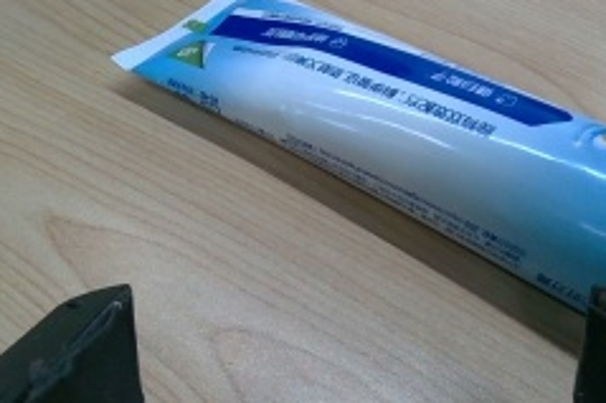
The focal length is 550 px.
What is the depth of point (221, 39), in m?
0.17
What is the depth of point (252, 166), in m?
0.16
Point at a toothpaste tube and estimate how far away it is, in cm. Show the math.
Location: (569, 198)
Opposite edges: (471, 246), (531, 98)
Span in pixels = sqrt((531 - 471)^2 + (246 - 98)^2) = 160 px
Real span ≈ 3.5 cm
Depth = focal length * real span / span in pixels = 550 * 3.5 / 160 = 12.0 cm
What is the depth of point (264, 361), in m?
0.13
